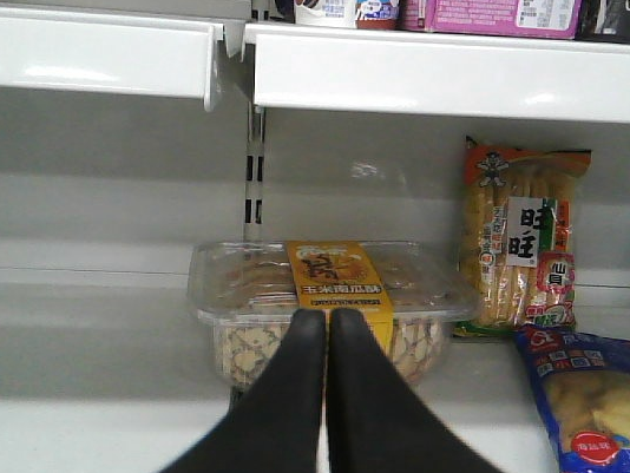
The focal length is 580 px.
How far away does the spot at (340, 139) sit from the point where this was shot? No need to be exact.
61 centimetres

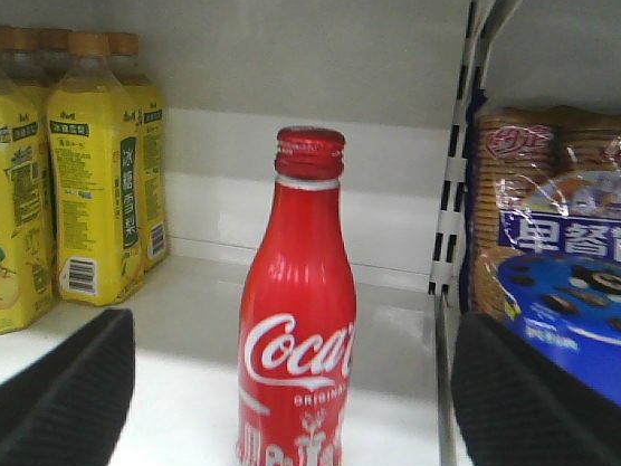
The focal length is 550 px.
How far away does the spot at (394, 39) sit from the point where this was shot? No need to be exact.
45 centimetres

